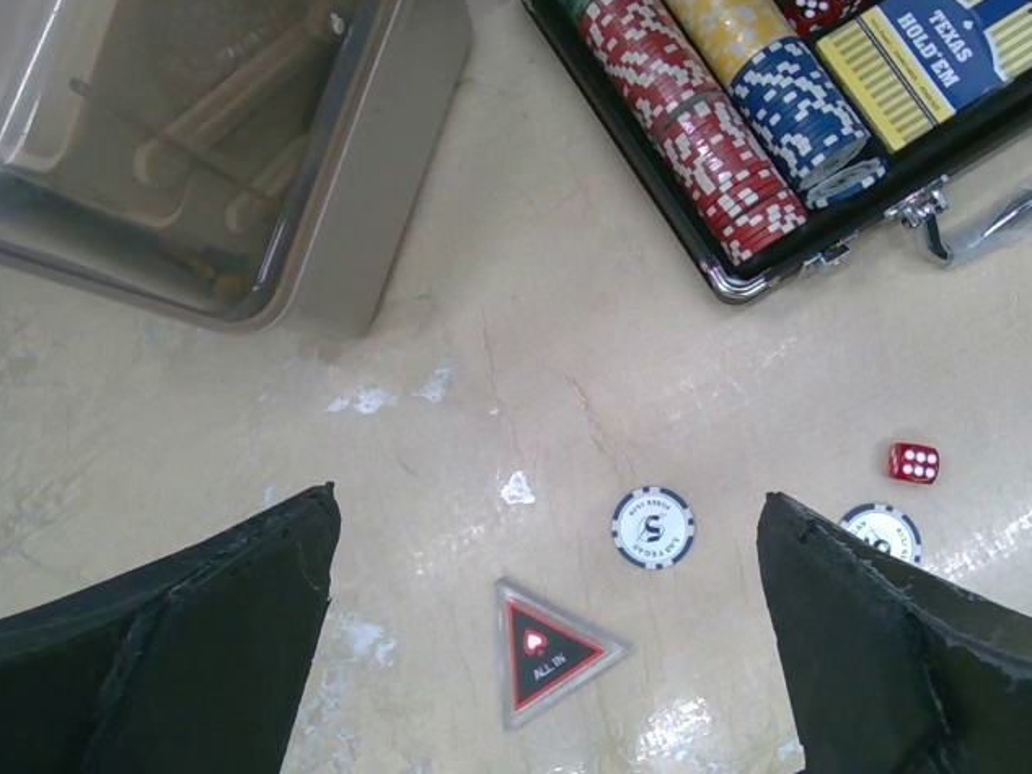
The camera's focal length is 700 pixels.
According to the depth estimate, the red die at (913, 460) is 12.5 inches from the camera.
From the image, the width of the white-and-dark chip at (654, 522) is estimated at 1.6 inches.
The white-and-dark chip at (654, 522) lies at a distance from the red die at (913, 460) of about 4.8 inches.
